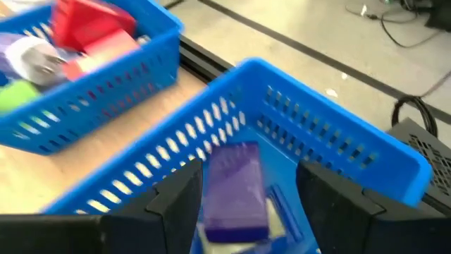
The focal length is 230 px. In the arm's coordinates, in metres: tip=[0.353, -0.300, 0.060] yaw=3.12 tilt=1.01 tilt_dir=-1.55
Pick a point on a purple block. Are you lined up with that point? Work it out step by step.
Purple block: at (235, 190)
Where the gripper would land if lowered straight down: (247, 186)
Error right in the image ≈ -0.007 m
Error up in the image ≈ -0.002 m
Image right, in the arm's axes = (cos(yaw), sin(yaw)) = (cos(3.12), sin(3.12)) = (-1.000, 0.022)
Image up, in the arm's axes = (-sin(yaw), cos(yaw)) = (-0.022, -1.000)
Move = error right × image right + error up × image up = -0.007 × (-1.000, 0.022) + (-0.002) × (-0.022, -1.000) = (0.007, 0.002) m
Target = tip + move = (0.353, -0.300) + (0.007, 0.002) = (0.360, -0.298) m
Distance to move = √(0.007² + 0.002²) = 0.007 m
Lined up (within 0.02 m)? 0.007 < 0.02, so yes
